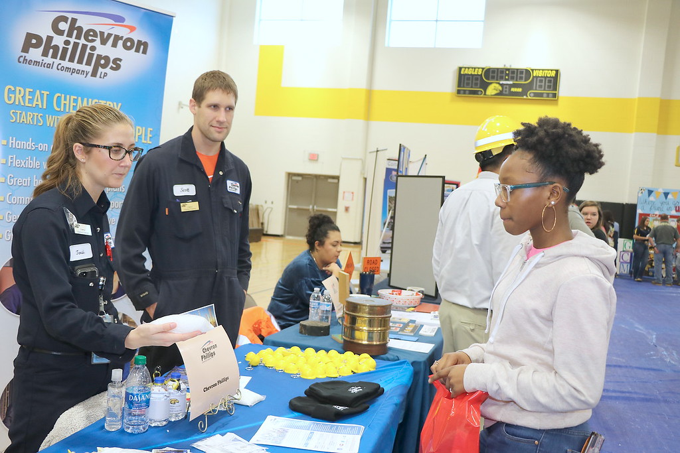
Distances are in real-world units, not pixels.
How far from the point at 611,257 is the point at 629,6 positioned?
14.0m

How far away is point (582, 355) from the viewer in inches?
46.9

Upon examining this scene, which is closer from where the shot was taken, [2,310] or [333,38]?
[2,310]

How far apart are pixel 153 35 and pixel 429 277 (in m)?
3.09

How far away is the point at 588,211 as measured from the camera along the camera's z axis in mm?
4824

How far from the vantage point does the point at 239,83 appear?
1482 cm

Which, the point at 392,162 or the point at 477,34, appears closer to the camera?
the point at 392,162

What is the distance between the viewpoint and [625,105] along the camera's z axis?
1279 cm

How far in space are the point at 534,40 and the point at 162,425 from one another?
13.9 metres

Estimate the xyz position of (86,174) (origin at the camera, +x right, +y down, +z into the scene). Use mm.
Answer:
(-773, -160, 1651)

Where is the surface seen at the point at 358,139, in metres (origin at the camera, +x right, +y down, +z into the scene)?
(0.49, -2.24, 13.96)

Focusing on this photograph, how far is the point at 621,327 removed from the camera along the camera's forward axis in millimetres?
6148

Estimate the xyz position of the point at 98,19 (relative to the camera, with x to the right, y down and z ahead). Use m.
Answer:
(-1.42, -1.22, 3.18)

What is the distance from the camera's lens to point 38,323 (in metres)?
1.53

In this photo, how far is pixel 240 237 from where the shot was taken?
2506 mm

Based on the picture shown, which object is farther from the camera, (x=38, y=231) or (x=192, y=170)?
(x=192, y=170)

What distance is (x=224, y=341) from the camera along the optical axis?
4.72 ft

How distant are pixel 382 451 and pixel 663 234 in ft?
37.4

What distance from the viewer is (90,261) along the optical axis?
5.30ft

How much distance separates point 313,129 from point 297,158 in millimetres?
882

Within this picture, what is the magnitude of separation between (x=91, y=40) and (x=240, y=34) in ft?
40.3

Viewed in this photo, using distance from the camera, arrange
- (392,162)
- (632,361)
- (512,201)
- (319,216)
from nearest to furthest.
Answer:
(512,201) < (319,216) < (632,361) < (392,162)

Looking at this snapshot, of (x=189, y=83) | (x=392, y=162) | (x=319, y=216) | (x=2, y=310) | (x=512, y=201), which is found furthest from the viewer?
(x=189, y=83)
